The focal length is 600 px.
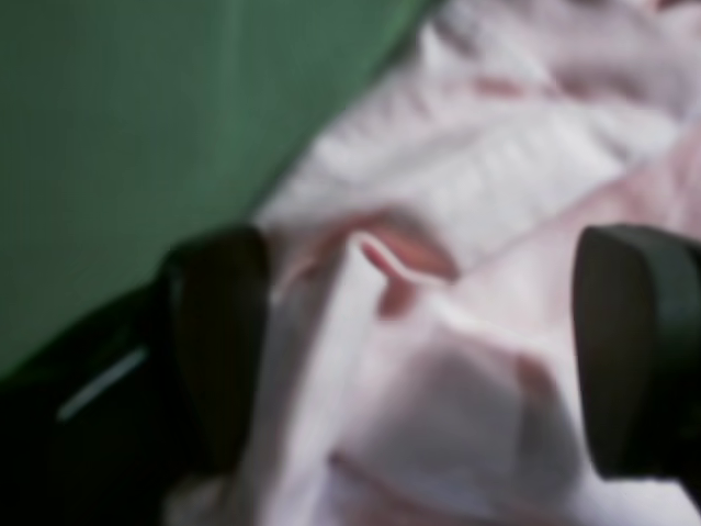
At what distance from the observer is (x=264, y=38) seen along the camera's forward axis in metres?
0.14

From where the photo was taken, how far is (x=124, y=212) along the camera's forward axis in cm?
13.0

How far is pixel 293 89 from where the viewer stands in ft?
0.47

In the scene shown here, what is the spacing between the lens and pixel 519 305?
0.429 ft

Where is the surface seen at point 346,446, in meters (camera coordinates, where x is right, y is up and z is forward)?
(-0.001, -0.037, 0.120)

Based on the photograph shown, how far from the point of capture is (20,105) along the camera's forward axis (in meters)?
0.13

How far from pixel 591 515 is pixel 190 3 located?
5.58 inches

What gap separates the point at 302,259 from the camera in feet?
0.41

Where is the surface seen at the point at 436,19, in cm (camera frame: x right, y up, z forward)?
(2.1, 5.9, 14.8)

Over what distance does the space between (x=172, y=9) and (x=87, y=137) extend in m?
0.03

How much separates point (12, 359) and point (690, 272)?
4.69 inches

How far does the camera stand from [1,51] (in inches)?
5.12

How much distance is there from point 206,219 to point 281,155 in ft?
0.07

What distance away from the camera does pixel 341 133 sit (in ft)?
0.46

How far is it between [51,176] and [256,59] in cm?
5.0

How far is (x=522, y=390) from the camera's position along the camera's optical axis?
0.398ft

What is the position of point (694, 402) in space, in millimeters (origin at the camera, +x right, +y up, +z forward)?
(46, -19, 74)
